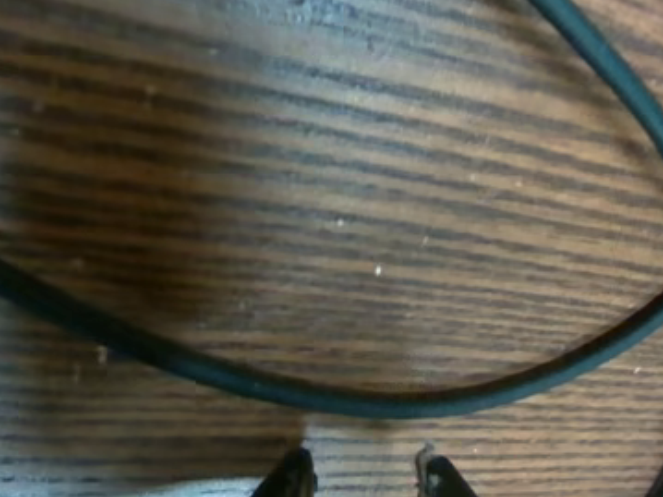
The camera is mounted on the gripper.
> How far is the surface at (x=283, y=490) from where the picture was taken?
3.1 inches
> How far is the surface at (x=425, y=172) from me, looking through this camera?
3.7 inches
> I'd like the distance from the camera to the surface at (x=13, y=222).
3.2 inches
